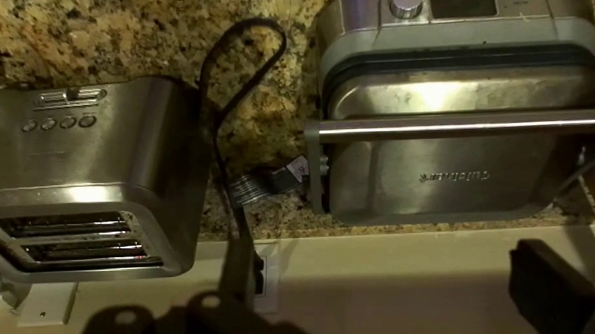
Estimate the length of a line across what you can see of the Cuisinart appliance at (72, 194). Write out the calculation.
Actual size ≈ 24.1 cm
Opposite edges: (67, 88), (76, 280)
Size in the image = √((76 − 67)² + (280 − 88)²) = 192 px
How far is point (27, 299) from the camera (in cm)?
68.3
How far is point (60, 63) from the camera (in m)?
0.591
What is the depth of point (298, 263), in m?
0.697
